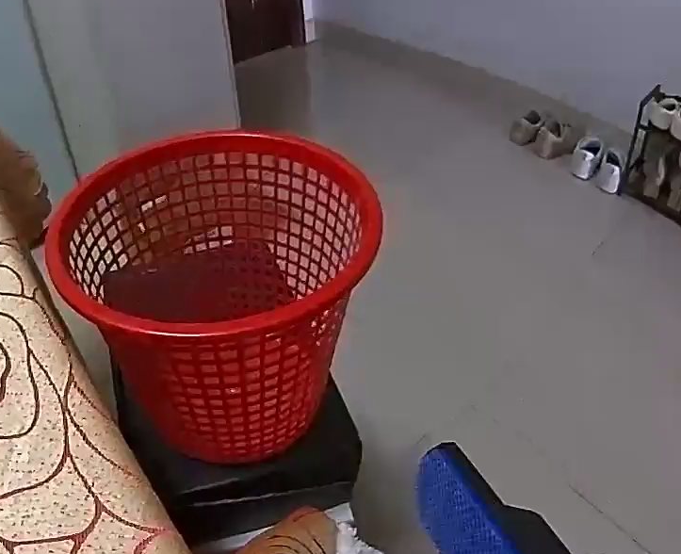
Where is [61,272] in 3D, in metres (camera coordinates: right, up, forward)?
(-0.154, 0.003, 0.296)

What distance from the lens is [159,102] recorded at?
1.117 m

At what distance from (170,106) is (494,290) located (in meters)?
0.814

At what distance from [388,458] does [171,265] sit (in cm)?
65.5

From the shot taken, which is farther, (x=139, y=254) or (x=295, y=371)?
(x=139, y=254)

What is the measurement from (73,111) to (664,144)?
155.0cm

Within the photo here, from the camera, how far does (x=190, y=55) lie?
1114 mm

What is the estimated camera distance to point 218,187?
435 mm

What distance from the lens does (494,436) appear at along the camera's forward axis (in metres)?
1.013

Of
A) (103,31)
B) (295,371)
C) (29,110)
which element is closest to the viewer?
(295,371)

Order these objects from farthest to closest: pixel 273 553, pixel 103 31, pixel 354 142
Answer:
pixel 354 142, pixel 103 31, pixel 273 553

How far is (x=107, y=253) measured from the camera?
1.271 feet

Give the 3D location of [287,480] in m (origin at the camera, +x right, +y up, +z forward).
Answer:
(-0.036, -0.158, 0.433)

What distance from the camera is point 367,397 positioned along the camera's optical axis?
3.528 ft

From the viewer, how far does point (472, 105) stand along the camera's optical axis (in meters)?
1.981

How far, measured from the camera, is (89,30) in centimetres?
92.1

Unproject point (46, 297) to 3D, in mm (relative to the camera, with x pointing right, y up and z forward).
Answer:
(-159, -11, 287)

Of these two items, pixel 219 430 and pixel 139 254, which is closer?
pixel 219 430

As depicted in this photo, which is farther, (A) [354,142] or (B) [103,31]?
(A) [354,142]

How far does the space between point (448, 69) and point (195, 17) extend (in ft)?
4.167

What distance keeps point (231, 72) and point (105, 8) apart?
0.350 m

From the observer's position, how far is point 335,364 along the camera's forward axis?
3.702 ft

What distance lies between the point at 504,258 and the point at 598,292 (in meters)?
0.250
